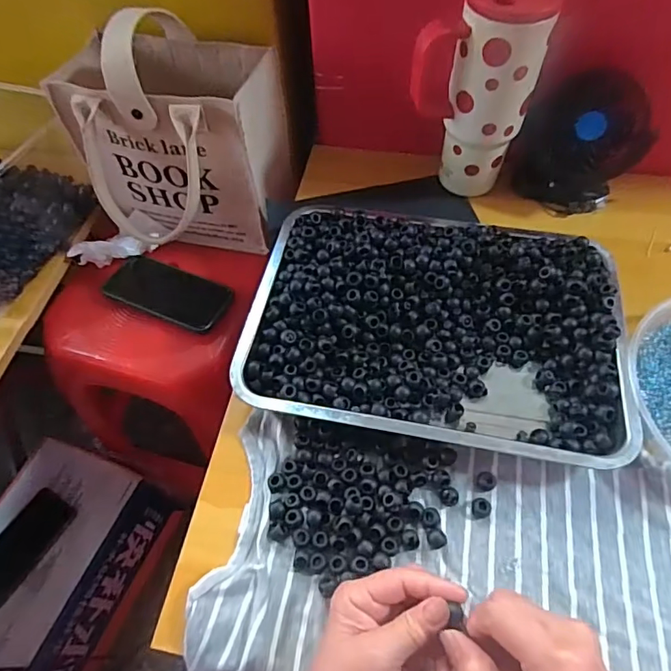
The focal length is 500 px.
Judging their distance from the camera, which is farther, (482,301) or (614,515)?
(482,301)

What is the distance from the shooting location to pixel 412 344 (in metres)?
0.480

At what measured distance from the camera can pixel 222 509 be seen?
0.435 m

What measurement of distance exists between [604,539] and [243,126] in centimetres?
50.6

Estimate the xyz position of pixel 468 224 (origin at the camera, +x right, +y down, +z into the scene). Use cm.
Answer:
(13.7, -11.4, 51.6)

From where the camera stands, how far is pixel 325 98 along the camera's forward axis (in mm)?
609

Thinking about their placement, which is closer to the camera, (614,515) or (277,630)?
(277,630)

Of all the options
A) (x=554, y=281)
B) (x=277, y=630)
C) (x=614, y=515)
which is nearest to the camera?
(x=277, y=630)

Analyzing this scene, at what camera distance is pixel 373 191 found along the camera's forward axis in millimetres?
669

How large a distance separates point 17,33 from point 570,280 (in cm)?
94.8

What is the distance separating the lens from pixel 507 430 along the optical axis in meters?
0.446

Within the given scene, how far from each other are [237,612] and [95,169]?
1.582 ft

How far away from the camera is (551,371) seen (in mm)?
457

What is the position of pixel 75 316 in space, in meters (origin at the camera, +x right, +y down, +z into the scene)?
(-0.341, -0.025, 0.649)

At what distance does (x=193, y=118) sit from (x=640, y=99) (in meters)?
0.446

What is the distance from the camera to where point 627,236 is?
570 mm

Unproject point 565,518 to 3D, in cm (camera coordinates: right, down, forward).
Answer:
(18.8, 15.0, 40.7)

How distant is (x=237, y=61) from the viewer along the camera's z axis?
56.8 cm

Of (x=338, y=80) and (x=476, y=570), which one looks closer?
(x=476, y=570)

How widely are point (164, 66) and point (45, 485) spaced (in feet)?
2.091

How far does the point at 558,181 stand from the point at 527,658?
1.605ft

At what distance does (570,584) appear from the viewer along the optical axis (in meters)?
0.381

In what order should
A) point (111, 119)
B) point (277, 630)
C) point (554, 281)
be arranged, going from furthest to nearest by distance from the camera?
point (111, 119)
point (554, 281)
point (277, 630)
